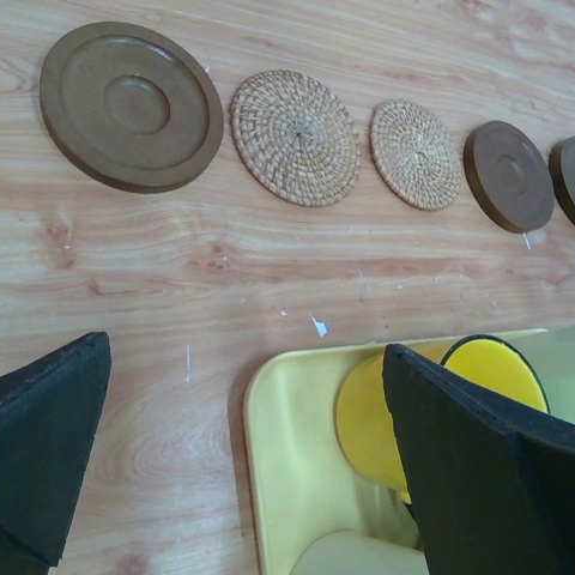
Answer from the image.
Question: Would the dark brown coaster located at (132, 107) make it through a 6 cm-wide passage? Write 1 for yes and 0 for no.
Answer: 0

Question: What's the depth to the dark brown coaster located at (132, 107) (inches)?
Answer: Around 11.1 in.

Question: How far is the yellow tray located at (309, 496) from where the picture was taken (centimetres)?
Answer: About 27.2 cm.

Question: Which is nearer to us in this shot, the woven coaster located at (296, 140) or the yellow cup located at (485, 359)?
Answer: Pretty sure it's the yellow cup.

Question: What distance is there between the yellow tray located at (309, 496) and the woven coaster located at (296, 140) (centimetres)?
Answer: roughly 23.5 cm

